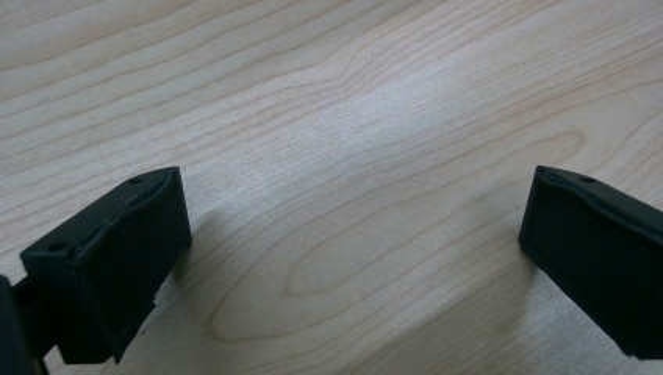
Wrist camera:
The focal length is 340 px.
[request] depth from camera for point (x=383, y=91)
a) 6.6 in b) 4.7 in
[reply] b
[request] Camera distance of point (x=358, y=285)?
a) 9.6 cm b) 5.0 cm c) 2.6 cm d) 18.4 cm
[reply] a
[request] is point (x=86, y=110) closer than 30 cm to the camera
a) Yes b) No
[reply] a
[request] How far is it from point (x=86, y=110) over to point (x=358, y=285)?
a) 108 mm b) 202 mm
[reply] a
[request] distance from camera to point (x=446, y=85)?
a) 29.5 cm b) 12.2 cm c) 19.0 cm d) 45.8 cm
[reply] b
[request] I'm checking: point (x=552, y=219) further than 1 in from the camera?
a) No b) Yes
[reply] b
